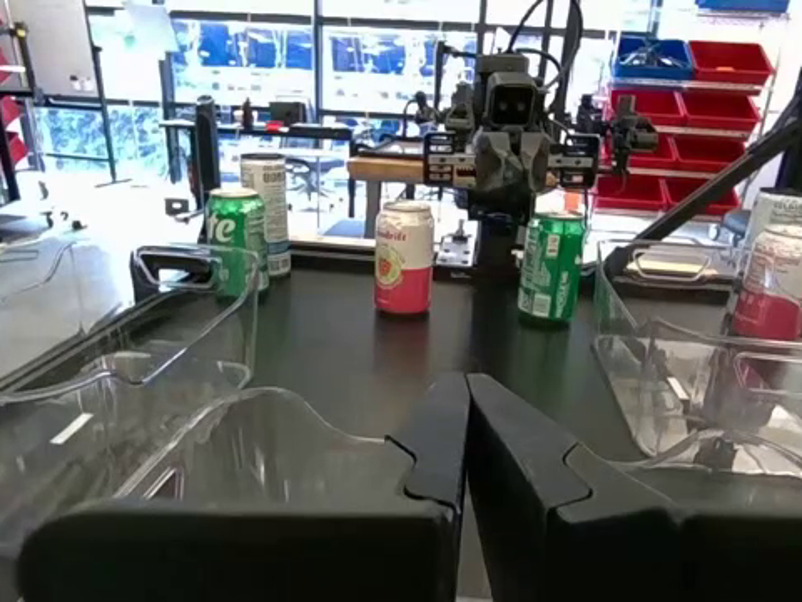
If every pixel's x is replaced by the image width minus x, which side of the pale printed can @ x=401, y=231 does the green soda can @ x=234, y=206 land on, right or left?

right

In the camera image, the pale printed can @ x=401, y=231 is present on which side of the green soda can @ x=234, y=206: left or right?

right

